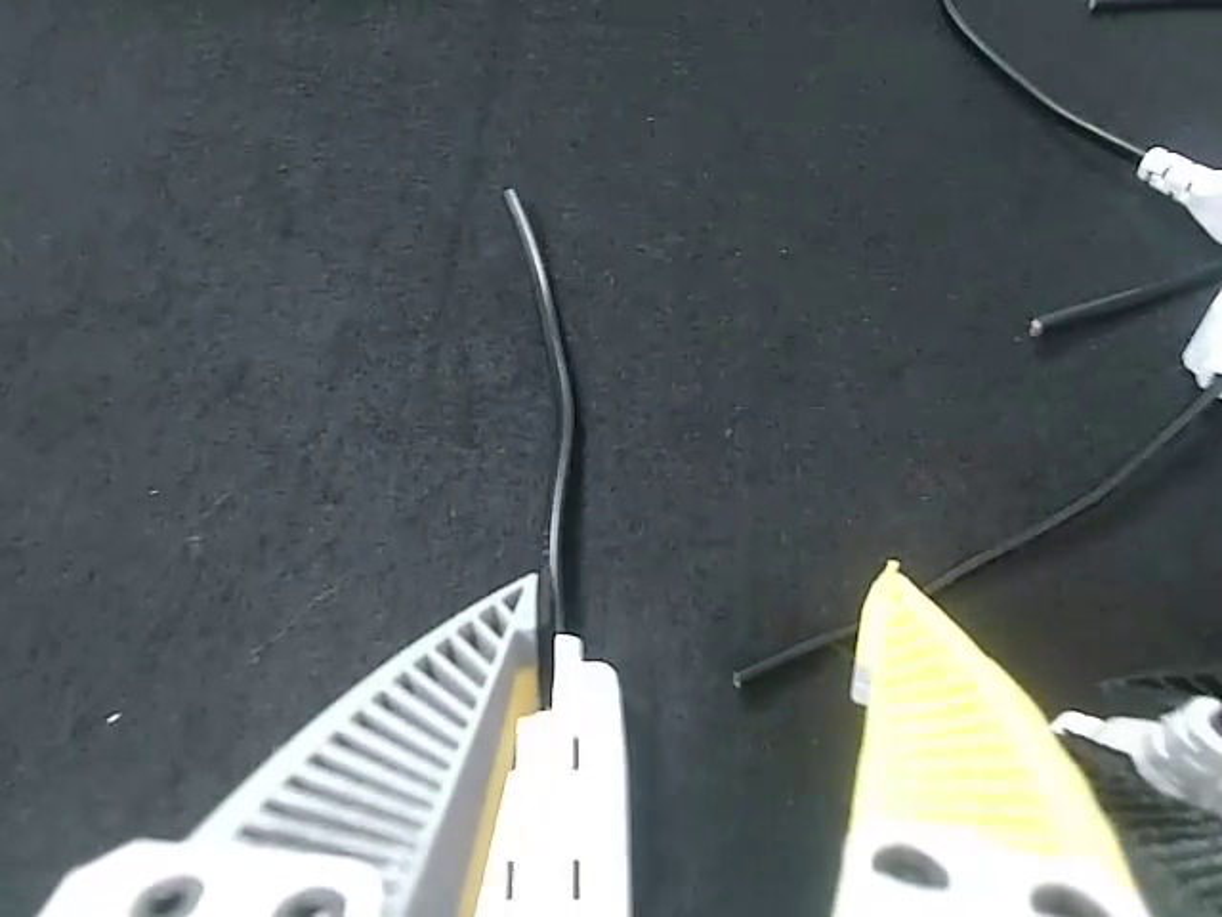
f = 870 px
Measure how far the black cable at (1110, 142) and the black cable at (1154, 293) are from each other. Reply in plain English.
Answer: The distance from the black cable at (1110, 142) to the black cable at (1154, 293) is 5.0 centimetres.
